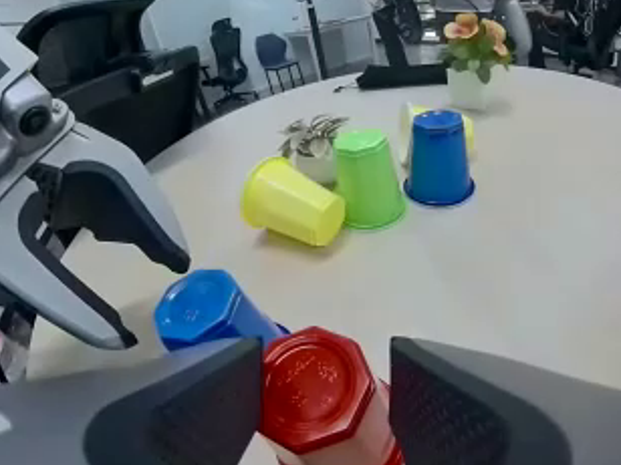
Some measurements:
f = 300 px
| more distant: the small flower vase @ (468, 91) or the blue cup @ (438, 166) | the small flower vase |
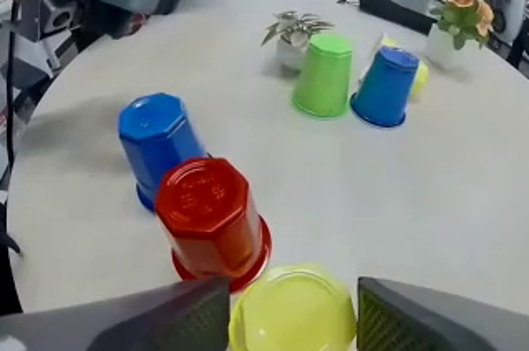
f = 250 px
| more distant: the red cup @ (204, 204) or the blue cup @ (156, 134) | the blue cup |
